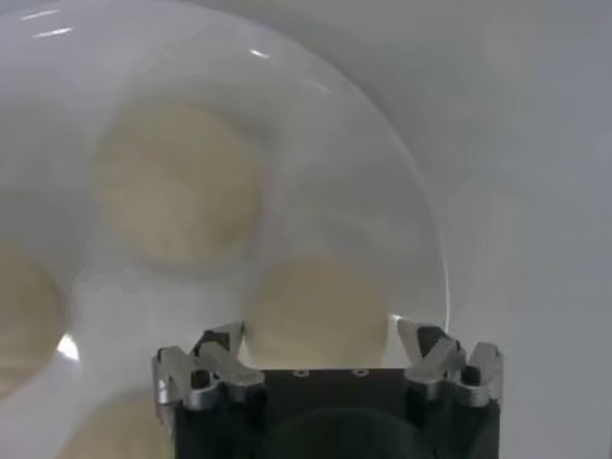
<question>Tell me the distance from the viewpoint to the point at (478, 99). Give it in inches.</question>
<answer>10.4</answer>
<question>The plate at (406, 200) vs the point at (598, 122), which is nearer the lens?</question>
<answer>plate at (406, 200)</answer>
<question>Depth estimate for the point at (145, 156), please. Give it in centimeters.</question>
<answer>21.0</answer>
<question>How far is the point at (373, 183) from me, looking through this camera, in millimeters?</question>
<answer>244</answer>
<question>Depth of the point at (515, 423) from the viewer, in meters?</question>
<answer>0.288</answer>
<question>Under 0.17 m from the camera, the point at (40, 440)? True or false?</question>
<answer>false</answer>
